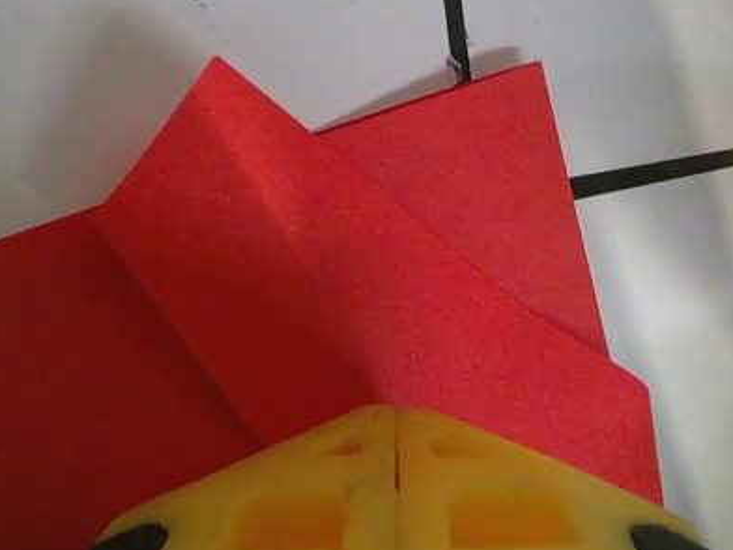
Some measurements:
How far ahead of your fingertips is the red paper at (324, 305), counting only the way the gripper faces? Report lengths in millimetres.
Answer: 5
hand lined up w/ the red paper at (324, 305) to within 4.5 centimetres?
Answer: yes
